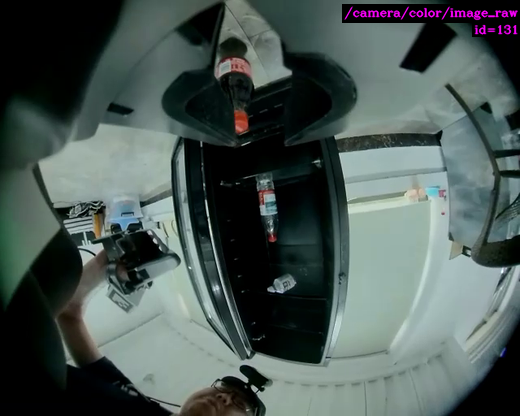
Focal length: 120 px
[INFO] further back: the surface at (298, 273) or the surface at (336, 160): the surface at (298, 273)
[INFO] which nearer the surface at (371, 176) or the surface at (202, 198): the surface at (202, 198)
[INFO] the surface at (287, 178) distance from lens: 46.4cm
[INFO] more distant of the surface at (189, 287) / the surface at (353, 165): the surface at (189, 287)
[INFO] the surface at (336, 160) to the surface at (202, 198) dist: 35.4cm
